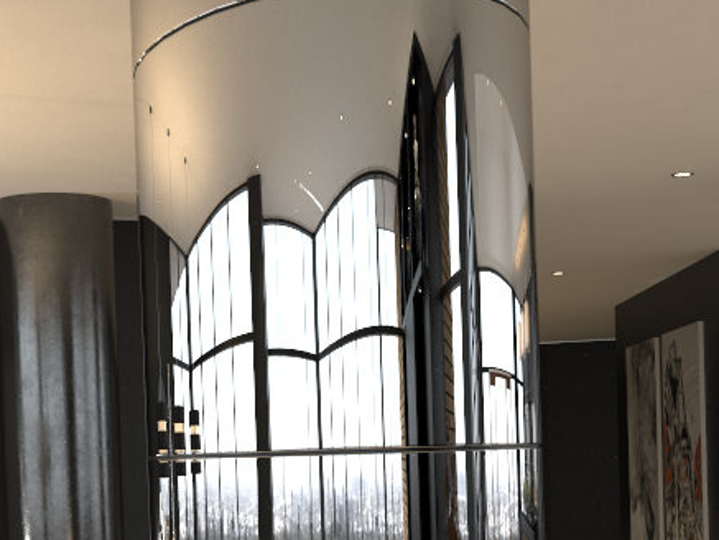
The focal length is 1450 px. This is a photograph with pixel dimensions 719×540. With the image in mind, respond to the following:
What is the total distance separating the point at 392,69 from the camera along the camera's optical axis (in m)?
1.90

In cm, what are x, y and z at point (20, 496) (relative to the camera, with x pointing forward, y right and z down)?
(676, -160, 106)

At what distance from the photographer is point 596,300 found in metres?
12.8

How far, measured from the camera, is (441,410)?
1.86 metres

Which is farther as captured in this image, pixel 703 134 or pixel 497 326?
pixel 703 134

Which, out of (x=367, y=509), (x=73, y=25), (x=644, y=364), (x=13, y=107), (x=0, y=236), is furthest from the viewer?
(x=644, y=364)

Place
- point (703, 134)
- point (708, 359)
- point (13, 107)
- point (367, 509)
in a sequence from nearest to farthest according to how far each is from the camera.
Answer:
1. point (367, 509)
2. point (13, 107)
3. point (703, 134)
4. point (708, 359)

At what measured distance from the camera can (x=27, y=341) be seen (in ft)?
22.3

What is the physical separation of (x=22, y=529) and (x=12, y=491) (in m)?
0.19

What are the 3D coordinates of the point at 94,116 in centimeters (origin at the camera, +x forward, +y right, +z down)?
(543, -96, -55)

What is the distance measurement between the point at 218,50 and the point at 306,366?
0.45 metres

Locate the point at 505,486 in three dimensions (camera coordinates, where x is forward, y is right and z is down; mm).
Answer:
(1916, 195, 287)

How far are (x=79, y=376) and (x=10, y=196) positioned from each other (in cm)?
90

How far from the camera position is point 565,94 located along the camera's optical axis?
5.35 metres

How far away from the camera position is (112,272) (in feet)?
23.2

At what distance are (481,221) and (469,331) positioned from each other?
15cm

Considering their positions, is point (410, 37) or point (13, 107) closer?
point (410, 37)

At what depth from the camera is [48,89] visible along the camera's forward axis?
5.03m

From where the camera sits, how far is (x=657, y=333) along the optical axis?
11.5m

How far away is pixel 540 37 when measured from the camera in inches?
181

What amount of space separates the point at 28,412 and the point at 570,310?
7678 mm

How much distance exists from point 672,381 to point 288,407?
9.30 m

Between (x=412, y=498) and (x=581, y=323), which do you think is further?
(x=581, y=323)
